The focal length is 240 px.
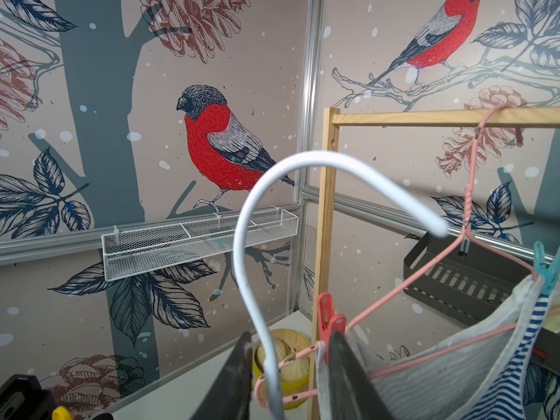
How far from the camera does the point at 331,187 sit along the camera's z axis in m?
0.376

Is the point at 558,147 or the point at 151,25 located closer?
the point at 558,147

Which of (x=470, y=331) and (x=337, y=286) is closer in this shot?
(x=470, y=331)

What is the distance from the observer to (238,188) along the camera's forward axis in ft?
2.198

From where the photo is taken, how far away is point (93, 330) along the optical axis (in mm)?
532

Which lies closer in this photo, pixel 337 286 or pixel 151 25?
pixel 151 25

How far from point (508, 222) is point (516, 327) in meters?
0.249

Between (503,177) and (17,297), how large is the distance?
914 millimetres

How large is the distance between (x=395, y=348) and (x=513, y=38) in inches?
26.57

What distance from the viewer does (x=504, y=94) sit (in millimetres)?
403

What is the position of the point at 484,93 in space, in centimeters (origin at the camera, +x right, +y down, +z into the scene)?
(38.4, -20.3, 42.4)

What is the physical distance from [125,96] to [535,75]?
732 mm

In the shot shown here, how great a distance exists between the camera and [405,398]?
243 millimetres

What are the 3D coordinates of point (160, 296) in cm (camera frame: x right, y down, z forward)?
(-30.0, 20.2, 60.5)

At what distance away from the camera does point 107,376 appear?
0.570m

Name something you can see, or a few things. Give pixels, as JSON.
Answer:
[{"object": "white hanger", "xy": [241, 235]}]

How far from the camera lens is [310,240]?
0.821 metres

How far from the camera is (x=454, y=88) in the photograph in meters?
0.457
